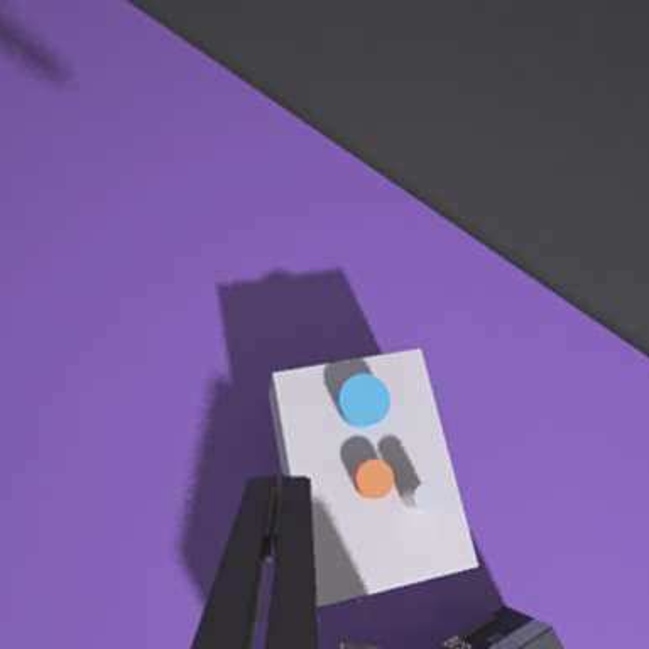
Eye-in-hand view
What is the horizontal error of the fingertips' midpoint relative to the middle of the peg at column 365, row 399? 7.4 centimetres.
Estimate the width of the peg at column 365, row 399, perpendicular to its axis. 2.9 centimetres.
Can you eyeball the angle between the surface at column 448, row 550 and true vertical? 90°.
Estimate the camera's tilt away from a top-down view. 20°.
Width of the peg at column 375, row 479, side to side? 2.0 centimetres.
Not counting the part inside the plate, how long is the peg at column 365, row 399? 1.3 centimetres.
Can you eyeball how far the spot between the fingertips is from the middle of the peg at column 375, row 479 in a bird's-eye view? 6.0 centimetres.
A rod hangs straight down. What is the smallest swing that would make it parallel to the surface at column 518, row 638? 1°.
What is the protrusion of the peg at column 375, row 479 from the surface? 1.2 centimetres.
